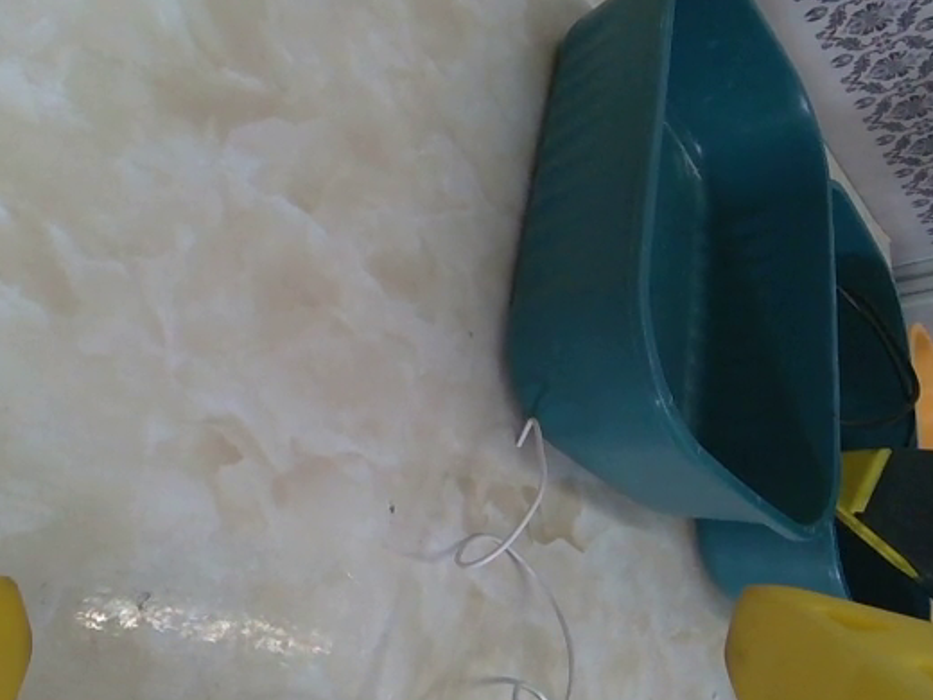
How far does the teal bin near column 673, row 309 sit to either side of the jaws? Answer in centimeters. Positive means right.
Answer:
15.1
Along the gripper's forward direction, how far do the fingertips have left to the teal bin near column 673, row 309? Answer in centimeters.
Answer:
26.5
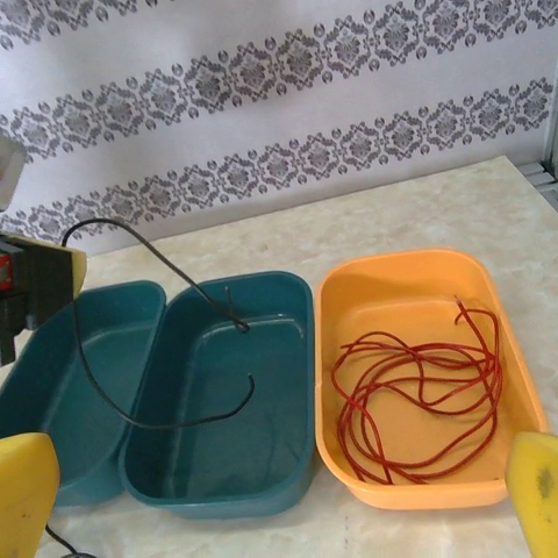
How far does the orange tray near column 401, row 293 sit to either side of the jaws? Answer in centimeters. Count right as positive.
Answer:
13.4
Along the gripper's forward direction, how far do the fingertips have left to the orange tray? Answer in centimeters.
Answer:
37.3
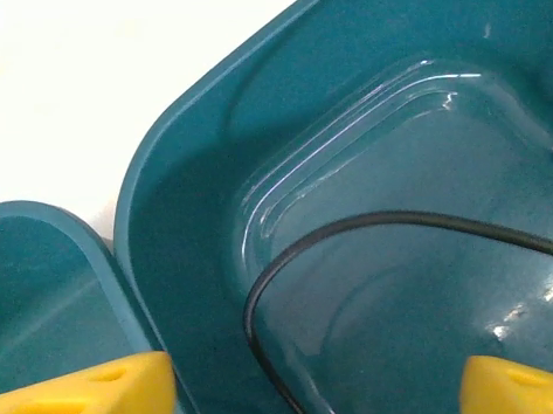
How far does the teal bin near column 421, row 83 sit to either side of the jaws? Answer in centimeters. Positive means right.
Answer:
4.3
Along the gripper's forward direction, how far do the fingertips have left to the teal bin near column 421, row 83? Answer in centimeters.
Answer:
12.4
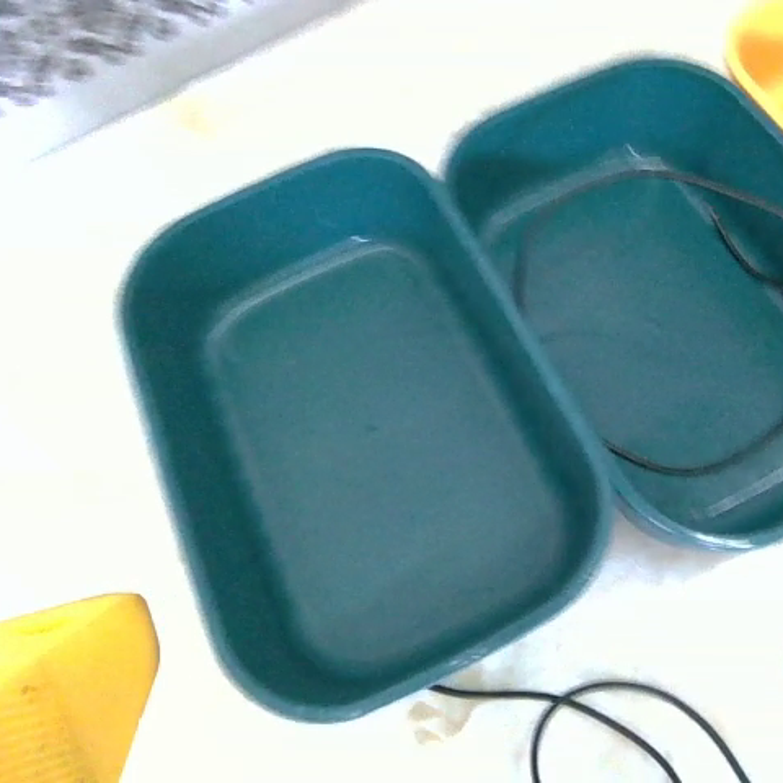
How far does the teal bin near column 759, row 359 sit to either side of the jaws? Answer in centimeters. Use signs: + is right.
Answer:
14.9
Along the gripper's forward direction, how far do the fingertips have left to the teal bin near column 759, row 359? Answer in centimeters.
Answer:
23.9
